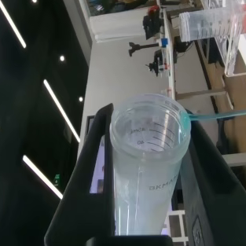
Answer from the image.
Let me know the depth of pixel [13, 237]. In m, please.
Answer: 3.85
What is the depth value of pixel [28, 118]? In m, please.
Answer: 4.46
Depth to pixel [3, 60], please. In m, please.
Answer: 4.15
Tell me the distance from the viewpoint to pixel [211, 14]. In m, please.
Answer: 0.26
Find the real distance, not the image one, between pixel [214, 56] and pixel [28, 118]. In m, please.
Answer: 3.21
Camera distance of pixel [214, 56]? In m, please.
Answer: 2.81
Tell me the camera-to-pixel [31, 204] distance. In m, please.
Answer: 4.28
